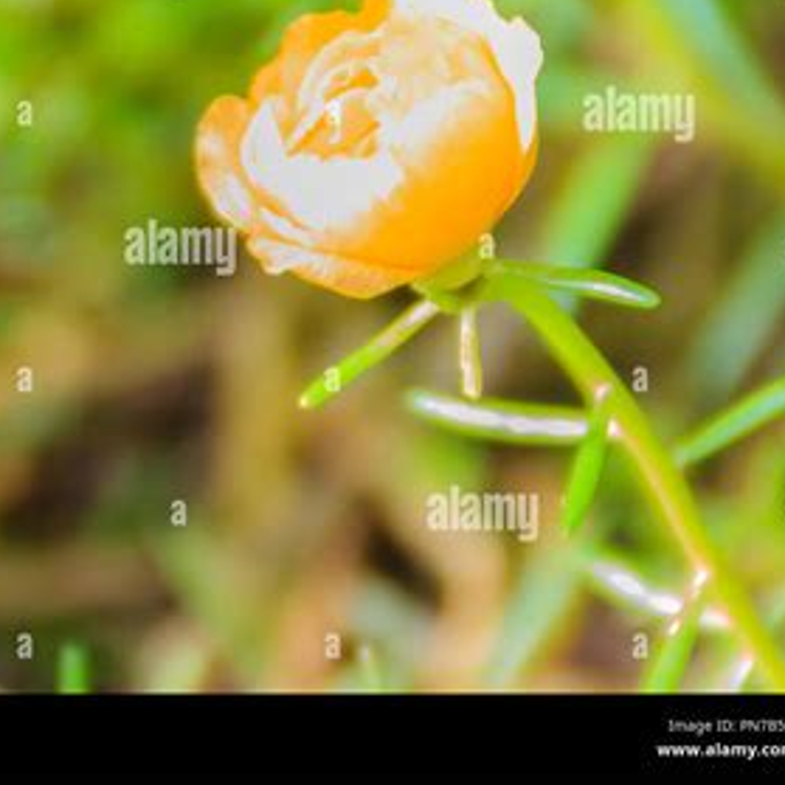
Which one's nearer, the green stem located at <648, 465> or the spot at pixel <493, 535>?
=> The green stem located at <648, 465>.
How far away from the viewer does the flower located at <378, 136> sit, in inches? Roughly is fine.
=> 10 inches.
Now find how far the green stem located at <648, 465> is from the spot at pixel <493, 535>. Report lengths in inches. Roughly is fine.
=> 3 inches.
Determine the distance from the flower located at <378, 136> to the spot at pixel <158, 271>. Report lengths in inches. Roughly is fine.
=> 4 inches.
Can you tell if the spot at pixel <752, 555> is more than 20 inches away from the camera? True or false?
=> False.
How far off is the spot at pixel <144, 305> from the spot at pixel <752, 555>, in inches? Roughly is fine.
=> 3 inches.
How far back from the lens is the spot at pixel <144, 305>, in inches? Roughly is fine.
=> 14 inches.
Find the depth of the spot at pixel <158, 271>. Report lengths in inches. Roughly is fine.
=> 14 inches.
